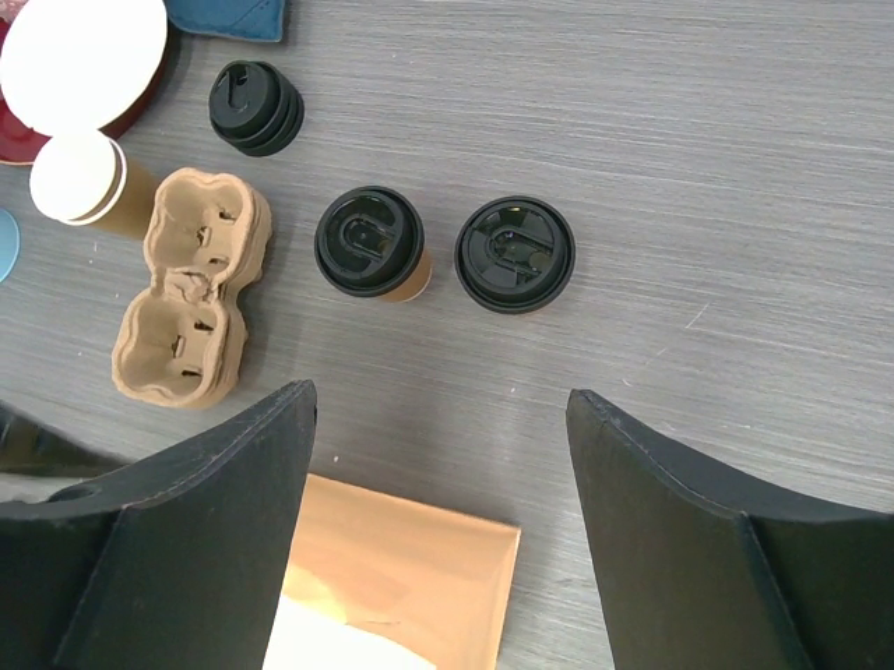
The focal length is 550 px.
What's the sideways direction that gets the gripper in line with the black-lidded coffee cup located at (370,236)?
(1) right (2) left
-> 2
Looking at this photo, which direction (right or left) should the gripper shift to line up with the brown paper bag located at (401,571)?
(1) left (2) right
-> 1
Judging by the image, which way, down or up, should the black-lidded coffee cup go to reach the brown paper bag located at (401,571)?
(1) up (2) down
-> 2
